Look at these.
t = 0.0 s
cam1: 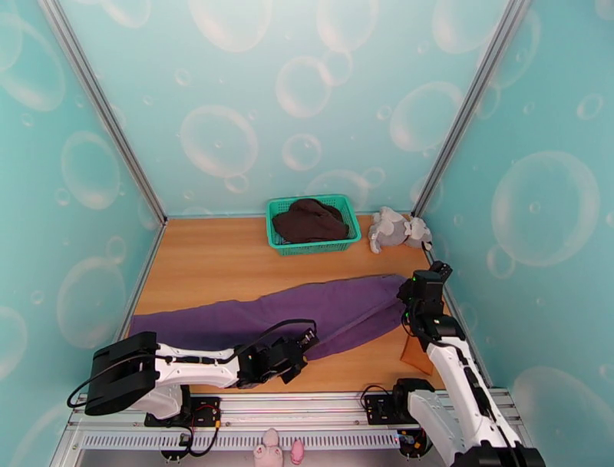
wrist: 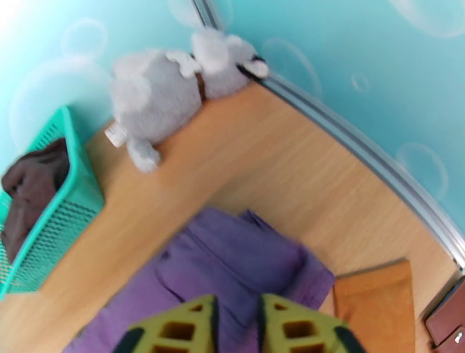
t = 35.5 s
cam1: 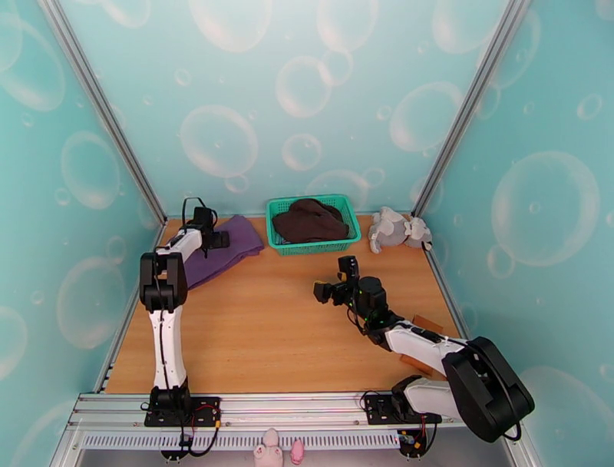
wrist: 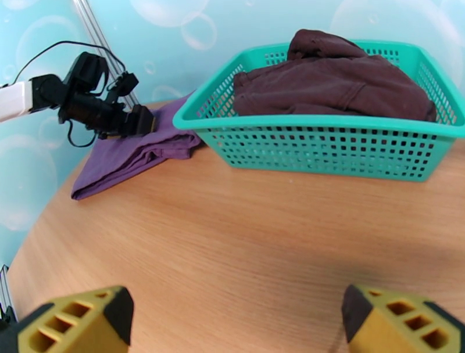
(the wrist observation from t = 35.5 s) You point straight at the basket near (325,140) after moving 3.3 inches to the right and 0.7 inches up.
